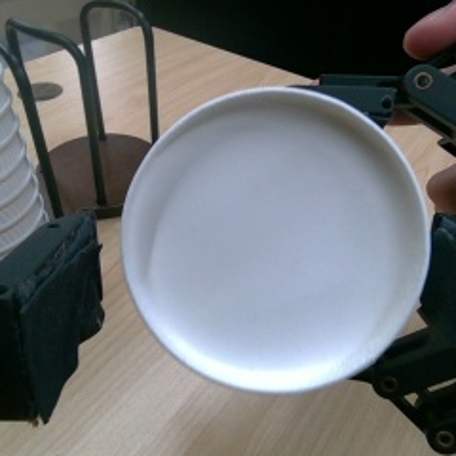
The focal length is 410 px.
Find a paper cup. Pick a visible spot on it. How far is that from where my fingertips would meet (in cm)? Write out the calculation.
Where the fingertips would meet: at (255, 255), depth ≈ 11.4 cm
Paper cup: at (278, 242), depth ≈ 7.4 cm
Ahead = object depth − fingertip depth = 7.4 − 11.4 = -4.0 cm
Right of the fingertips ≈ 0.1 cm
Down from the fingertips ≈ -0.5 cm
Total distance = √(ahead² + right² + down²) = √((-4.0)² + 0.1² + (-0.5)²) = 4.0 cm
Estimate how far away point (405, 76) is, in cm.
10.7
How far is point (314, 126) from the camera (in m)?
0.07
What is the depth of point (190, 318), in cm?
7.6
